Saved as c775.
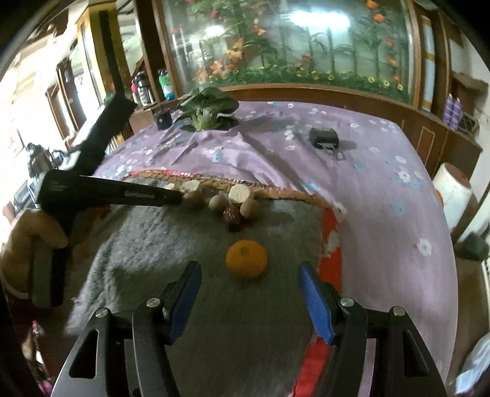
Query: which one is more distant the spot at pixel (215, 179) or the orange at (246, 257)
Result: The spot at pixel (215, 179).
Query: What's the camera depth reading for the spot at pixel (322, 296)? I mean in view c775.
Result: Approx. 7.6 cm.
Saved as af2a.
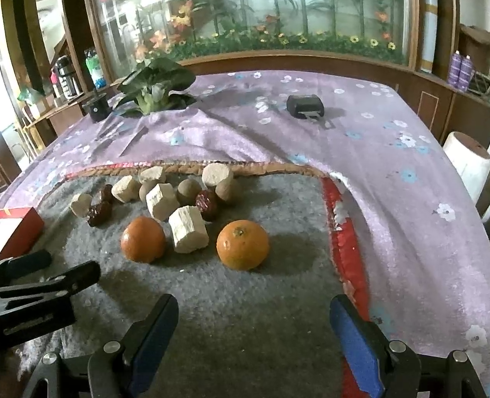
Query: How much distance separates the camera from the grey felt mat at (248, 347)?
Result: Approx. 11.4 cm.
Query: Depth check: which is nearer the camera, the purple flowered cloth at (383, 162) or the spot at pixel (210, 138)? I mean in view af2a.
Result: The purple flowered cloth at (383, 162).
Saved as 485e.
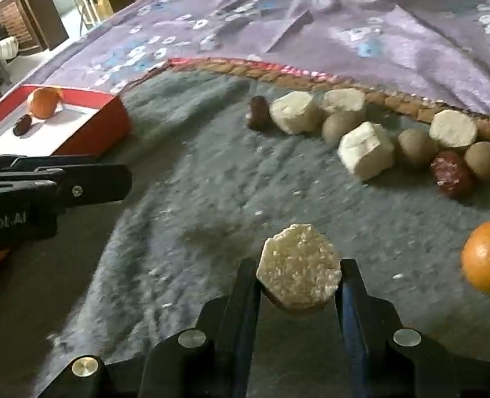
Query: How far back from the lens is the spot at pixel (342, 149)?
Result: Approx. 18.4 cm.
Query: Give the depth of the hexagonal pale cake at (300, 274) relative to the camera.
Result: Approx. 10.6 cm.
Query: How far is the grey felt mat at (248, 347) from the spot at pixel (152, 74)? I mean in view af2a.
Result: Approx. 44.0 cm.
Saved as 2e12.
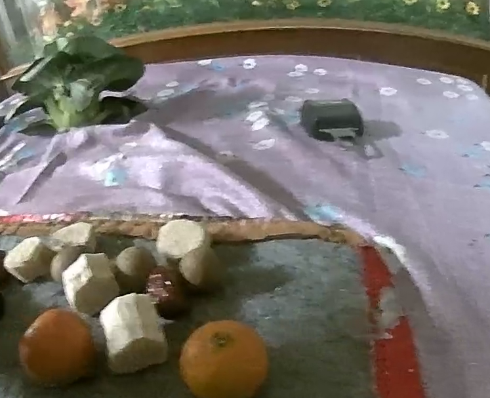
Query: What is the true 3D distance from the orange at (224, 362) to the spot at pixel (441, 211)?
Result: Approx. 19.1 cm.
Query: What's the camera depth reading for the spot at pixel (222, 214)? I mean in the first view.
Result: Approx. 20.5 cm.
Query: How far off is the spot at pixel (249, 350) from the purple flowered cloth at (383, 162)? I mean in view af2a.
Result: Approx. 23.6 cm.
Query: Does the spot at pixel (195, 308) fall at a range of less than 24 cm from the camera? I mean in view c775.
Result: Yes.
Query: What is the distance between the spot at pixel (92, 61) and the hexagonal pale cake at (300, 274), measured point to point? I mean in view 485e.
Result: Approx. 44.8 cm.
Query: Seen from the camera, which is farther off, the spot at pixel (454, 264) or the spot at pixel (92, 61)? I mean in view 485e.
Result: The spot at pixel (92, 61).
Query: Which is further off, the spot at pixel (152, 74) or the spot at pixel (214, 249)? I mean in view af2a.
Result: The spot at pixel (152, 74).
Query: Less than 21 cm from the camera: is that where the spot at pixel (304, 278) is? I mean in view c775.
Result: Yes.
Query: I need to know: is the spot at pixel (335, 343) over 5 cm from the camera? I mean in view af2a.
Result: Yes.
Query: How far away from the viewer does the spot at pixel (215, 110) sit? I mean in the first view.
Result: Approx. 34.5 cm.
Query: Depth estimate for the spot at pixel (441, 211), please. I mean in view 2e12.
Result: Approx. 25.2 cm.
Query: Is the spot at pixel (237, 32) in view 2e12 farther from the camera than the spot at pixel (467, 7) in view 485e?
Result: Yes.
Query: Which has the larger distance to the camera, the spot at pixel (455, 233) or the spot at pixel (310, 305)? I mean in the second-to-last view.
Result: The spot at pixel (455, 233).
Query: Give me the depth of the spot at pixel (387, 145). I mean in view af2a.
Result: Approx. 26.0 cm.
